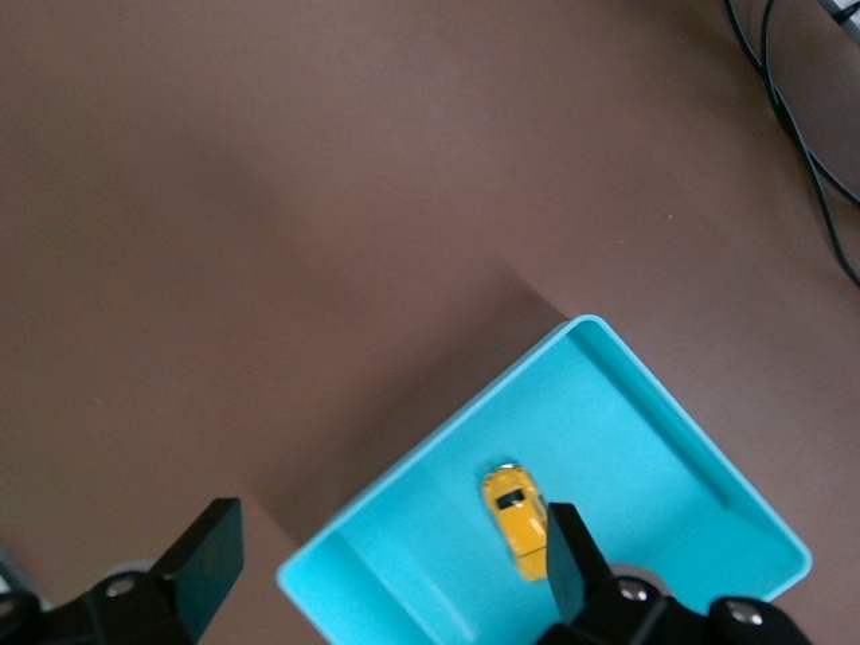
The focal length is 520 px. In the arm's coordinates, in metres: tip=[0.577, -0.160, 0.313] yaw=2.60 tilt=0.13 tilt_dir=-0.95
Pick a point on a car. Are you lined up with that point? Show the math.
Car: pixel (512, 496)
Going straight down, the gripper lands at: (459, 366)
Error right in the picture: about 0.047 m
Error up in the picture: about -0.109 m
Picture right, in the arm's axes = (cos(yaw), sin(yaw)) = (cos(2.60), sin(2.60)) = (-0.857, 0.516)
Picture up, in the arm's axes = (-sin(yaw), cos(yaw)) = (-0.516, -0.857)
Move = error right * picture right + error up * picture up = 0.047 * (-0.857, 0.516) + (-0.109) * (-0.516, -0.857) = (0.016, 0.118) m
Target = tip + move = (0.577, -0.160) + (0.016, 0.118) = (0.593, -0.042) m
Distance to move = sqrt(0.016^2 + 0.118^2) = 0.119 m
Lined up (within 0.02 m)? 0.119 >= 0.02, so no
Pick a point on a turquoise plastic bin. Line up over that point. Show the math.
Turquoise plastic bin: pixel (413, 565)
Going straight down, the gripper lands at: (459, 366)
Error right in the picture: about -0.046 m
Error up in the picture: about -0.192 m
Picture right, in the arm's axes = (cos(yaw), sin(yaw)) = (cos(2.60), sin(2.60)) = (-0.857, 0.516)
Picture up, in the arm's axes = (-sin(yaw), cos(yaw)) = (-0.516, -0.857)
Move = error right * picture right + error up * picture up = -0.046 * (-0.857, 0.516) + (-0.192) * (-0.516, -0.857) = (0.138, 0.141) m
Target = tip + move = (0.577, -0.160) + (0.138, 0.141) = (0.715, -0.019) m
Distance to move = sqrt(0.138^2 + 0.141^2) = 0.197 m
Lined up already (within 0.02 m)? 0.197 >= 0.02, so no
